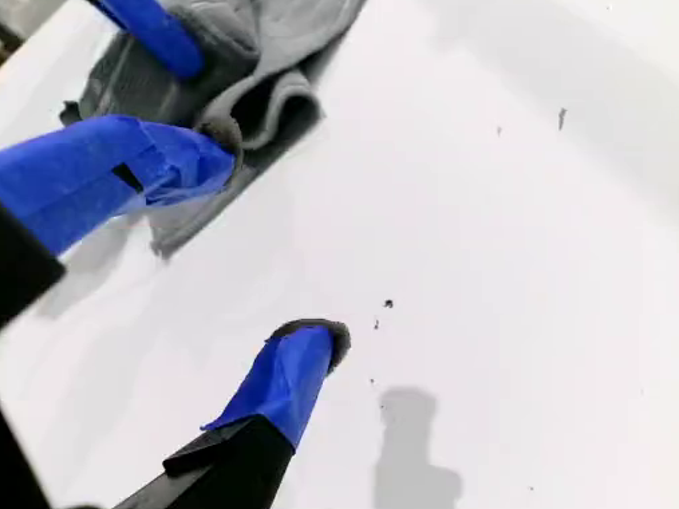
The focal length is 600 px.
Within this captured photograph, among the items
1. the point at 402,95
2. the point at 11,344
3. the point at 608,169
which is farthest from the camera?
the point at 11,344

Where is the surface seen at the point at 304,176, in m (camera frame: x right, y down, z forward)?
(-0.016, -0.036, 0.284)

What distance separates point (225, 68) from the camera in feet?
1.152

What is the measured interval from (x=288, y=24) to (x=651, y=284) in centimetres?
26.3

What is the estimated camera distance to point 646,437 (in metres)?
0.150

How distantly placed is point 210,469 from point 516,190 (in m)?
0.155

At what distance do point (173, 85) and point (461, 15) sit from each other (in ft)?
0.576

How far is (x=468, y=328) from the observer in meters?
0.195

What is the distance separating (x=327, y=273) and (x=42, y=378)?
0.183 meters

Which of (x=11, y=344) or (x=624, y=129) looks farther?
(x=11, y=344)

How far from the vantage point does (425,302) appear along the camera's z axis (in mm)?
210

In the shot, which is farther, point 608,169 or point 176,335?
point 176,335

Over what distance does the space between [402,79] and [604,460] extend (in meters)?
0.185

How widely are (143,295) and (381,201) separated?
5.47 inches

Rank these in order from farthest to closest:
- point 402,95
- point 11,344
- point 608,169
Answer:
point 11,344 > point 402,95 > point 608,169

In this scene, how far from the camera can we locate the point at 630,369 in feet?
0.525

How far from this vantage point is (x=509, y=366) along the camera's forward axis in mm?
181

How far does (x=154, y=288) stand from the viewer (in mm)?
310

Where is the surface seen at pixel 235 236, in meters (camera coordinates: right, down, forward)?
(-0.050, -0.009, 0.293)

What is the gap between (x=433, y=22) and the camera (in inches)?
11.08

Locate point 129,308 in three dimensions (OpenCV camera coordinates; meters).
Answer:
(-0.106, 0.028, 0.314)

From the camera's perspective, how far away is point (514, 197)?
0.684 ft

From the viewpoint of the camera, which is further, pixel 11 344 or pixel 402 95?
pixel 11 344
